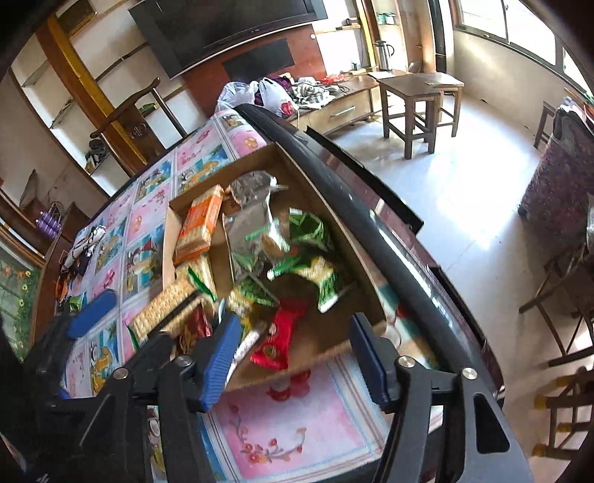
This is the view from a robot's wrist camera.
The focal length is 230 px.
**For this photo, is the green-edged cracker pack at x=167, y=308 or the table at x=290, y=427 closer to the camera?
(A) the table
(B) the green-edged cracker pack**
A

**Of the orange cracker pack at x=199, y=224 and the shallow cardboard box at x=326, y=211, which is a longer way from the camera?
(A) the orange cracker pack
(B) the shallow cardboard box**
A

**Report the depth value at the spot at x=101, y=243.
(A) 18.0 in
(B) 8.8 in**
A

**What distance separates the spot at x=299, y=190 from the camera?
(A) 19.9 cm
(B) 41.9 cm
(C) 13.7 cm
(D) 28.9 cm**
D

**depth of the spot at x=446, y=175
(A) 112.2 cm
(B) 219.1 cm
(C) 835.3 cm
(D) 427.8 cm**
A

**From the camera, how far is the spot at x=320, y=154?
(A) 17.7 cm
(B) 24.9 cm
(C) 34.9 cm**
C

